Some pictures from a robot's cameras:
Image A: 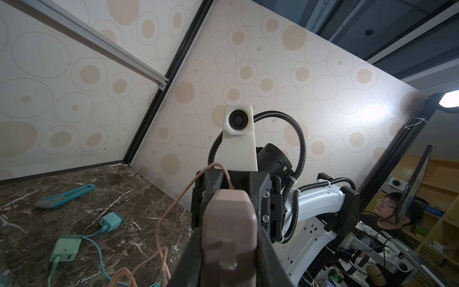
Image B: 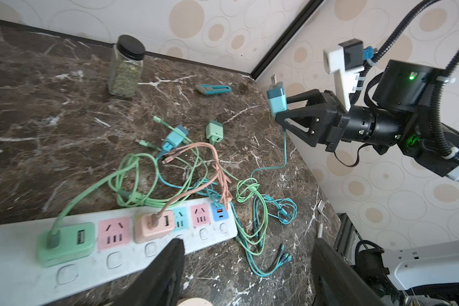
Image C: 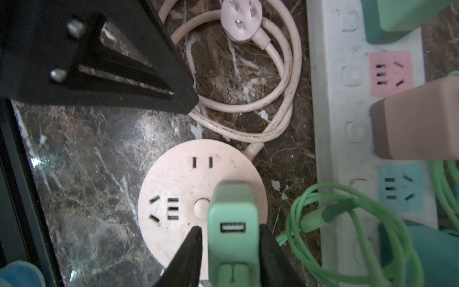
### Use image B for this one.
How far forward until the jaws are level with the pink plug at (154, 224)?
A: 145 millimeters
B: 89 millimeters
B

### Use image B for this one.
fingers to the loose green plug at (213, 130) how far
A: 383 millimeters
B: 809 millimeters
A

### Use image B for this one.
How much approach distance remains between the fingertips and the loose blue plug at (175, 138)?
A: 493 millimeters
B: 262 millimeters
B

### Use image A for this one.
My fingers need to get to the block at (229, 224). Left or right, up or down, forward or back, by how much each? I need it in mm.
2 millimeters right, 19 millimeters up, 8 millimeters back

